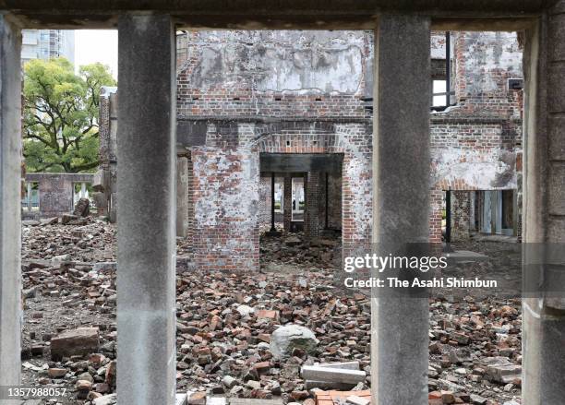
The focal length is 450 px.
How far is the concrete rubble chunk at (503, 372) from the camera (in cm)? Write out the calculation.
Edges: (486, 374), (521, 374)
Actual size ≈ 38.2 cm
Size in pixels = 521 − 486 = 35 px
Distance = focal length × actual size ÷ size in pixels = 450 × 38.2 ÷ 35 = 491.1 cm
